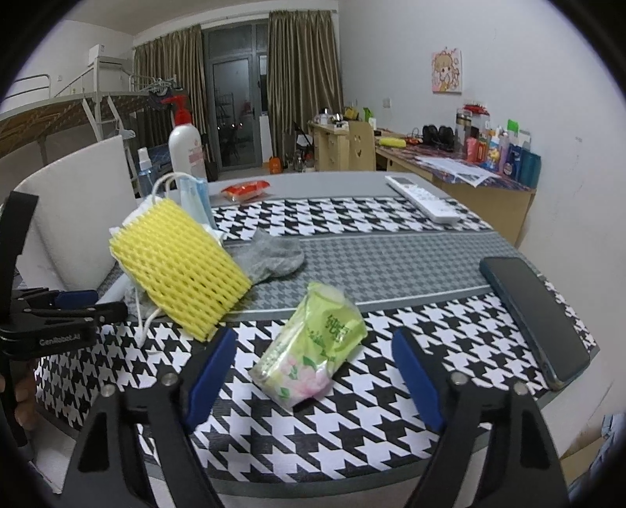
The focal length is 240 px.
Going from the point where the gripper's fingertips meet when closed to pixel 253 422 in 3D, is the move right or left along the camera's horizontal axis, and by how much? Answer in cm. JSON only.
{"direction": "left", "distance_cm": 3.5}

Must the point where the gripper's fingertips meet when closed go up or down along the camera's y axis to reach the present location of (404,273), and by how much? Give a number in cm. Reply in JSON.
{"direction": "up", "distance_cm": 3.0}

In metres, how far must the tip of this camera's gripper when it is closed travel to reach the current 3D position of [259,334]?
0.056

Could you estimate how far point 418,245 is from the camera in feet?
0.846

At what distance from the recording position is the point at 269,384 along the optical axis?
4.34 inches

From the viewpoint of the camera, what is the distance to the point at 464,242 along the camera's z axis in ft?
0.872

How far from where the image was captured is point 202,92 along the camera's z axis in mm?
2665

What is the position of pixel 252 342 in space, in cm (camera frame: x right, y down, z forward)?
(-4.3, 5.4, 15.9)

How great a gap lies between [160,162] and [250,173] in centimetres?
139.3

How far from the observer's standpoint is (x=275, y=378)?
11.1cm

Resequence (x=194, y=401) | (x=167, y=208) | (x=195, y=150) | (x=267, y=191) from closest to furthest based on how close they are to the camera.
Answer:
1. (x=194, y=401)
2. (x=167, y=208)
3. (x=195, y=150)
4. (x=267, y=191)

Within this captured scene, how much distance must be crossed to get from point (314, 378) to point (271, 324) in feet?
0.214

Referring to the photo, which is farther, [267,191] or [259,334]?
[267,191]

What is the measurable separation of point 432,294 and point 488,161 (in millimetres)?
974

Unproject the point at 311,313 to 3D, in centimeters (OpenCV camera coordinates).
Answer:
(-0.1, 2.7, 13.3)

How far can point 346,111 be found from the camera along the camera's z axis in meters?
2.490

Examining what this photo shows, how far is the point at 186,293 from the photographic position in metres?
0.156

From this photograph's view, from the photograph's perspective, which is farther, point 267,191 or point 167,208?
point 267,191

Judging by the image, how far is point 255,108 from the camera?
3.123 meters

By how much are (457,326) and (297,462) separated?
152 millimetres

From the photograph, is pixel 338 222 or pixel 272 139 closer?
pixel 338 222

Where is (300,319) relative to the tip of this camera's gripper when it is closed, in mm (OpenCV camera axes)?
(-9, -6, 7)

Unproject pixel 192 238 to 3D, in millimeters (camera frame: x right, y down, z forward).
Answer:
(-97, -22, 173)

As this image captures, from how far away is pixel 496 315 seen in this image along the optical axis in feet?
0.543

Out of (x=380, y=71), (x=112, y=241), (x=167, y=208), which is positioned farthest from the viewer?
(x=380, y=71)

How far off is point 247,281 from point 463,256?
0.234 metres

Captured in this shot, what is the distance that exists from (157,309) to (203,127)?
3913mm
